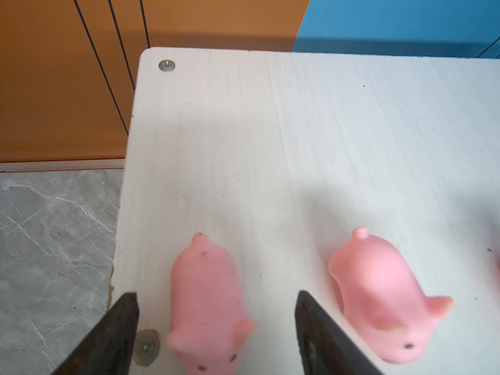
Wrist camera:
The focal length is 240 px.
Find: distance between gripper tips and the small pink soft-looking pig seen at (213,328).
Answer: About 1.1 cm.
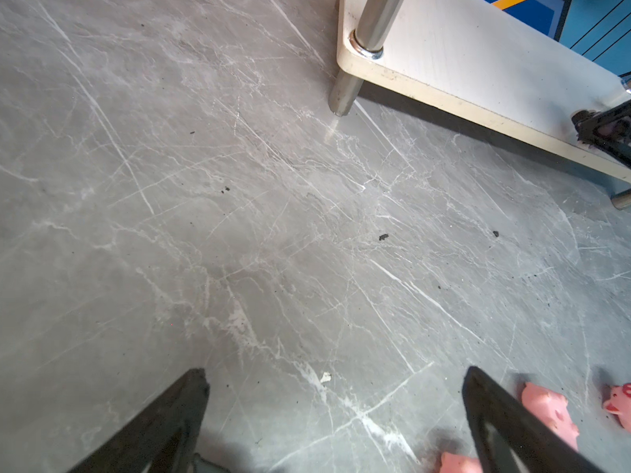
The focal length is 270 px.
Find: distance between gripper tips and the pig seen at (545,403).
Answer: About 21.6 cm.
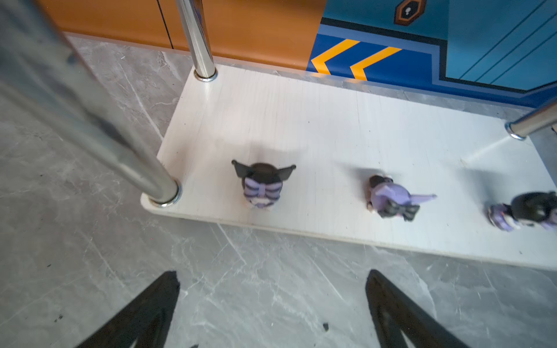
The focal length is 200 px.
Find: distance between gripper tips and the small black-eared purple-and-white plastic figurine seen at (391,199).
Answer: About 13.8 cm.
